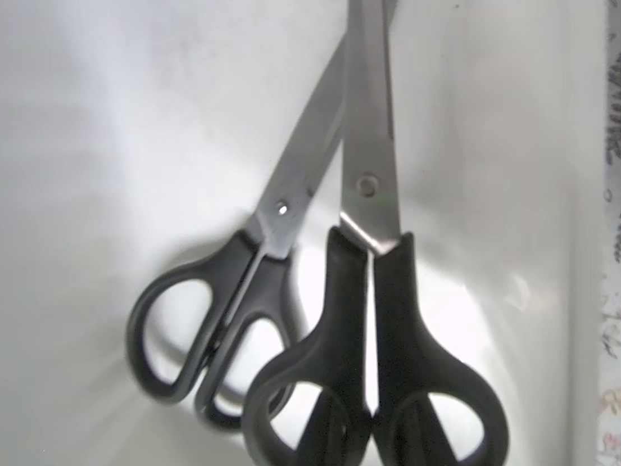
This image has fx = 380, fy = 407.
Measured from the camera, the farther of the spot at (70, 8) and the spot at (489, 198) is the spot at (70, 8).
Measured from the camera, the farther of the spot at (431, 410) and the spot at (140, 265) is the spot at (140, 265).
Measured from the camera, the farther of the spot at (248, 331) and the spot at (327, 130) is the spot at (248, 331).
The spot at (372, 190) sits 8.8 centimetres from the camera.
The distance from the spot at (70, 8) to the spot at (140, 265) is 9.4 centimetres.
